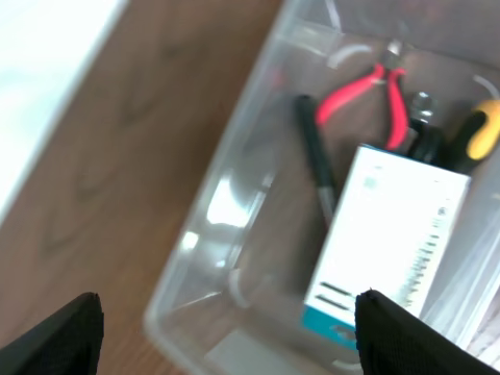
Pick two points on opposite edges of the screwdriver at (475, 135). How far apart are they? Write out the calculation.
True size ≈ 2.8 cm
Edges: (462, 126), (494, 147)
Size in the image = √((494 − 462)² + (147 − 126)²) = 38 px
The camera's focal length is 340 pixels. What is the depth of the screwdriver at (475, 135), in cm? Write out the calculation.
Depth = focal length × true size ÷ size in the image = 340 × 2.8 ÷ 38 = 25.1 cm
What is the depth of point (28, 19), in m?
0.351
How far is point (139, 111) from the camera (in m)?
0.418
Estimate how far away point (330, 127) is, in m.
0.328
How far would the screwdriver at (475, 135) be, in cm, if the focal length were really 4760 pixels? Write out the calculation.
Depth = focal length × true size ÷ size in the image = 4760 × 2.8 ÷ 38 = 350.7 cm
